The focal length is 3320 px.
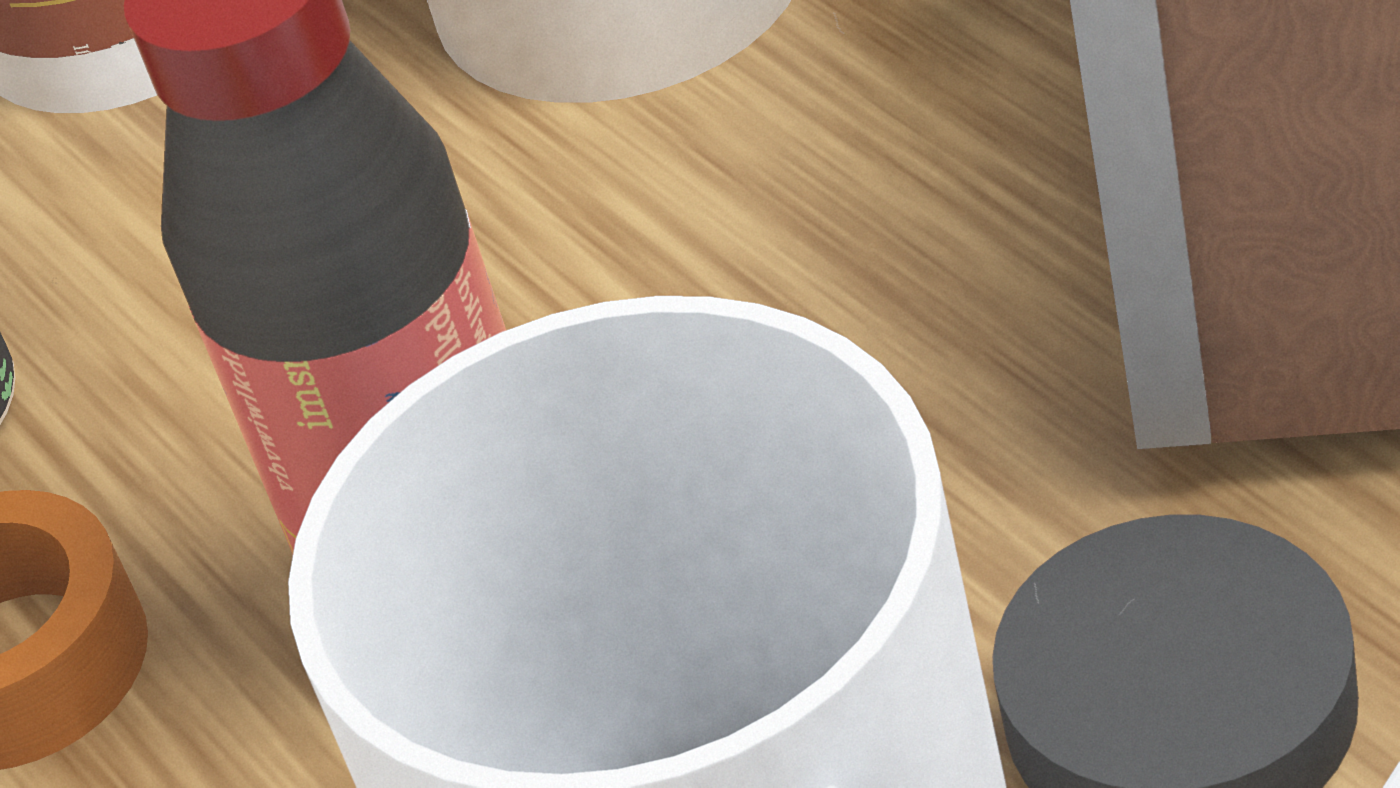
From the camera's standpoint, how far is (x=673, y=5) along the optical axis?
642mm

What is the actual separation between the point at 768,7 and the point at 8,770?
215 mm

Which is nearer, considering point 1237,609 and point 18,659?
point 1237,609

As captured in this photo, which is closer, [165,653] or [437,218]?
[437,218]

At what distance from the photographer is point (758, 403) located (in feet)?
1.539

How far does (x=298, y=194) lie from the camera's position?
48.1cm

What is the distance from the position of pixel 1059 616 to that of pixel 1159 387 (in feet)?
0.137

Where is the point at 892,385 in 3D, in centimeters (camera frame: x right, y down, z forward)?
(2.6, -0.1, 44.2)

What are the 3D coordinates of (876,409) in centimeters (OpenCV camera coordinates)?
(2.4, 0.2, 44.6)

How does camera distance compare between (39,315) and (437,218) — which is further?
(39,315)

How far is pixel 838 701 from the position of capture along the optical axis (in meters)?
0.408

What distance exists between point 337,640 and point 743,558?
2.94 inches

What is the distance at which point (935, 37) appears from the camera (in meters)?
0.649

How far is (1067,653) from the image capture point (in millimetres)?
514

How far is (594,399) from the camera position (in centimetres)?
47.3

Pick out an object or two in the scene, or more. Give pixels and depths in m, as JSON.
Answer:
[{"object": "cap", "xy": [1177, 661], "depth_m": 0.509}]

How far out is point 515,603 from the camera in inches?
19.34

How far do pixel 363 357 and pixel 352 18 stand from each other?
8.17 inches
